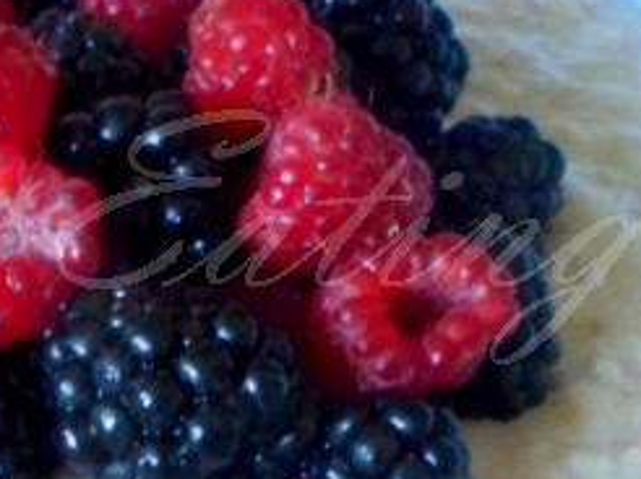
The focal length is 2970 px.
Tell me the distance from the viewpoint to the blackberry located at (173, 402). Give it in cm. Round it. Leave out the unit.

27

